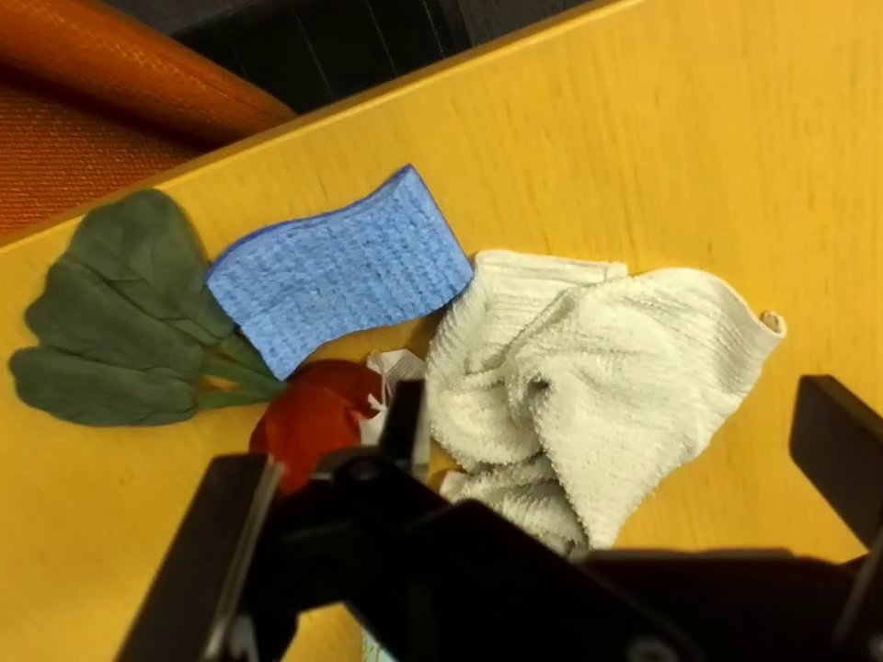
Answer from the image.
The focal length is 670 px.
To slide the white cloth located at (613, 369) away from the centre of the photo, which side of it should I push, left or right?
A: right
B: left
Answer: B
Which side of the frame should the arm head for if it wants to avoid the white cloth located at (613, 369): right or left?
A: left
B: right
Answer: A
